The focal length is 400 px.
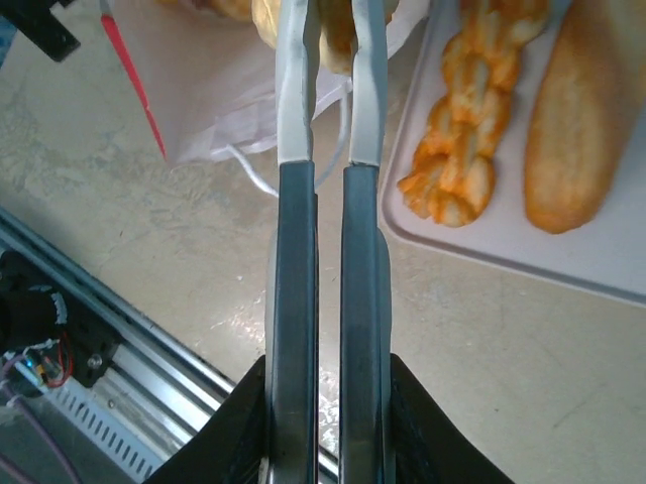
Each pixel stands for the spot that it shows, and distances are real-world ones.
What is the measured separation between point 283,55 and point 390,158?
0.859 ft

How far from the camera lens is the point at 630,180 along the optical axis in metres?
0.30

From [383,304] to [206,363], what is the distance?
0.36 m

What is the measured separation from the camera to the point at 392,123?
357mm

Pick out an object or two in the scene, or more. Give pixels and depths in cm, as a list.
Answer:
- oblong loaf [575, 131]: 26.9 cm
- knotted roll [459, 121]: 31.7 cm

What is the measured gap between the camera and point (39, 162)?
1.580ft

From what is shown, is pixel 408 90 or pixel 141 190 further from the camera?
pixel 141 190

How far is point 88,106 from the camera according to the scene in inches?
18.28

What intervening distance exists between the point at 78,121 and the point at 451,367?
0.49 m

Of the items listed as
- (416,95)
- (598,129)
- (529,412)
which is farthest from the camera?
(416,95)

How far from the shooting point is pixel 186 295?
410 millimetres

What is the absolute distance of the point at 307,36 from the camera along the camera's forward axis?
0.10 metres

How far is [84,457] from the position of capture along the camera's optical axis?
1.426 ft

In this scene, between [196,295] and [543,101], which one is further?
[196,295]

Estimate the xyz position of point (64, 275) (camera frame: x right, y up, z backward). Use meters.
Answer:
(-0.304, -0.042, -0.459)

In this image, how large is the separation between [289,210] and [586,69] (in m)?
0.28

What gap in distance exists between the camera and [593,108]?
0.866 feet

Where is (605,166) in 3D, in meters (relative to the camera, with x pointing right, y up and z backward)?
(0.192, 0.050, -0.266)
